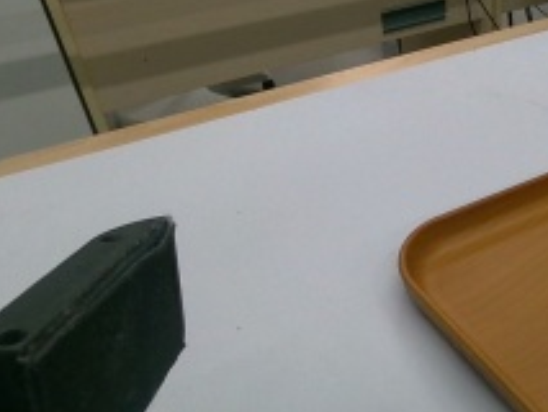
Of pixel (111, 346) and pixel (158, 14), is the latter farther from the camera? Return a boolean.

True

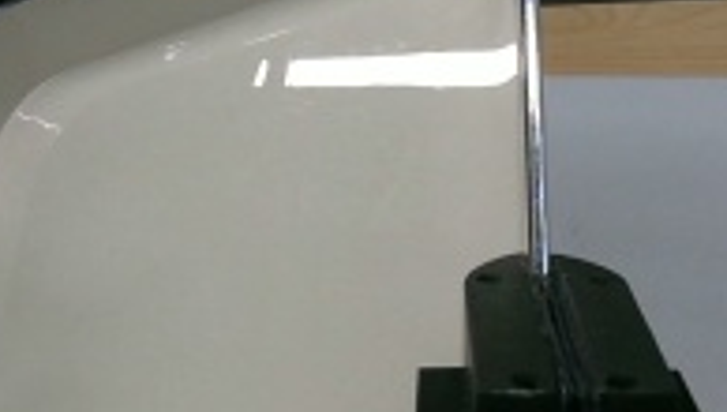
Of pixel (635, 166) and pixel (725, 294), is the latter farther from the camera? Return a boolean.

False

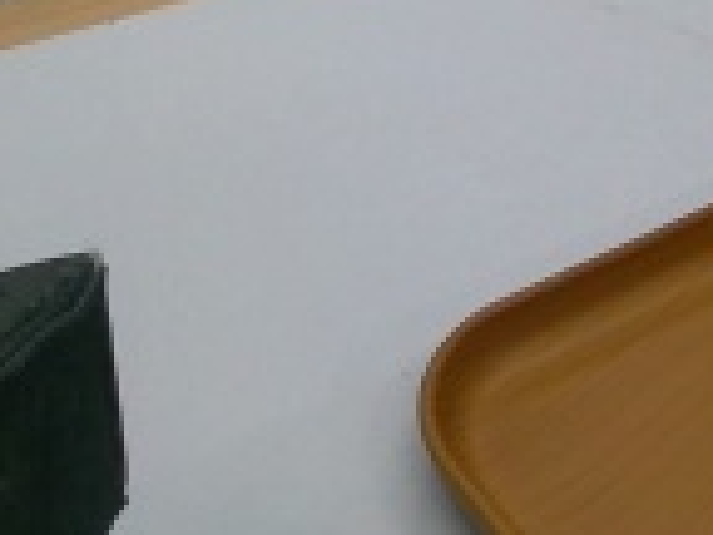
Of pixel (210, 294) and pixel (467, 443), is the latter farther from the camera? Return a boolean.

False

